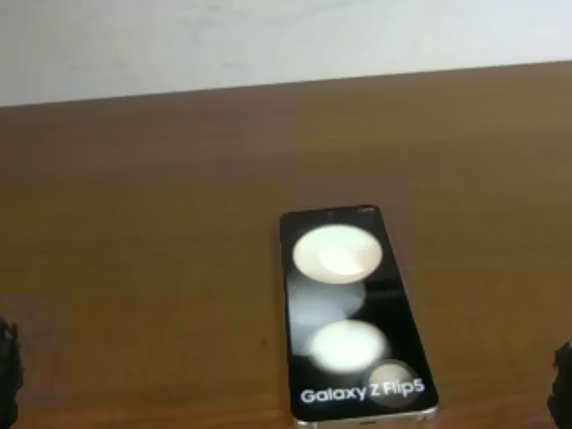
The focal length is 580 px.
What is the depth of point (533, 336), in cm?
31.1
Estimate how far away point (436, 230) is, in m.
0.394
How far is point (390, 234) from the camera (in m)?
0.396
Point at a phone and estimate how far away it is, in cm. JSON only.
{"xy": [359, 365], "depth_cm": 29.5}
